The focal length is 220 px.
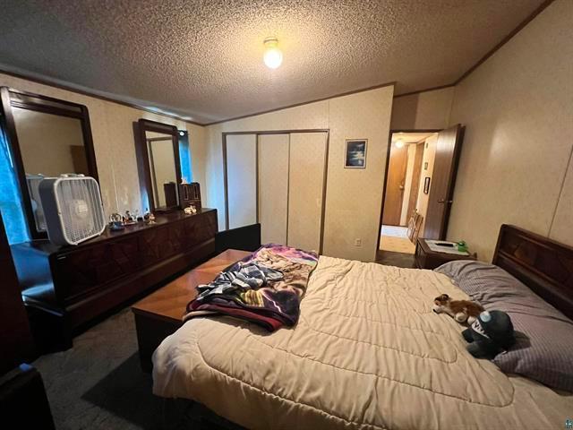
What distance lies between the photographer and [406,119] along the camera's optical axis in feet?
11.1

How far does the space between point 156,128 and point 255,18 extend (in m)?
2.05

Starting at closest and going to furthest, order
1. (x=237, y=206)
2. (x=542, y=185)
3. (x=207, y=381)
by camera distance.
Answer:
(x=207, y=381)
(x=542, y=185)
(x=237, y=206)

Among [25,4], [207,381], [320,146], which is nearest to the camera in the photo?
[207,381]

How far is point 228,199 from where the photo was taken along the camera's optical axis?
392cm

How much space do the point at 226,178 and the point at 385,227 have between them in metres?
4.12

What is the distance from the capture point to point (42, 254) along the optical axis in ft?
5.09

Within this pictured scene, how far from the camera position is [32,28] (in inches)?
48.6

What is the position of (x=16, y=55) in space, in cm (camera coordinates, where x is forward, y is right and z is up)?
(145, -179, 106)

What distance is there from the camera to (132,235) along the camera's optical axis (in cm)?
212

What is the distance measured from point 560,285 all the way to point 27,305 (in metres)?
3.57

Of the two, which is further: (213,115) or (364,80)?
(213,115)

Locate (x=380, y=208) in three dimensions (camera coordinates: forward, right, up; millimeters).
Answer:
(3170, 1364, 97)

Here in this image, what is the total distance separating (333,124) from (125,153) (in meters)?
2.66

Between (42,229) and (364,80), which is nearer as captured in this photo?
(42,229)

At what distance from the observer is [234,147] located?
3693 millimetres

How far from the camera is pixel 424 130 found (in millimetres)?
3326

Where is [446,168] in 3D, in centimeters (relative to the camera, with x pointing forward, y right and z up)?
(279, 204, 59)

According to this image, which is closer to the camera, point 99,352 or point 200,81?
point 99,352

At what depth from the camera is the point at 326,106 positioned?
3.12 metres

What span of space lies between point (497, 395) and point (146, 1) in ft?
7.76

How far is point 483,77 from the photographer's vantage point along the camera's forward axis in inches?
91.4

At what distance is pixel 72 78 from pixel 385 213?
6074 millimetres
